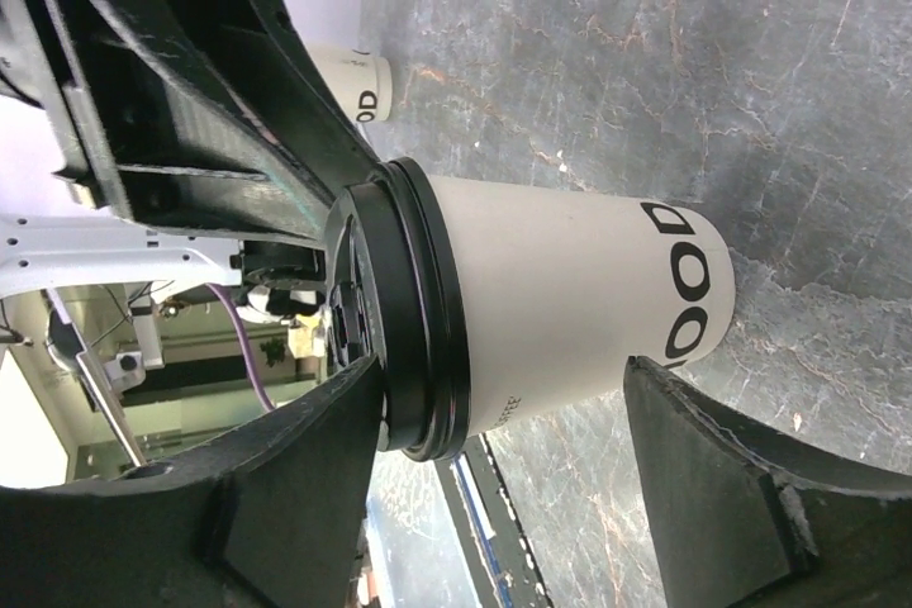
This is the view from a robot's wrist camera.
Operator: Estimate the distance between the camera and the white paper cup @ column 509, row 284. Tell me briefly.
Robot: About 138 mm.
Operator: Before I go further, how long is the white paper cup @ column 509, row 284? Answer in a sentence.
Robot: That's around 123 mm.
Operator: How wide should I open the fingers to get around the white paper cup @ column 509, row 284? Answer in a sentence.
Robot: It's about 68 mm across.
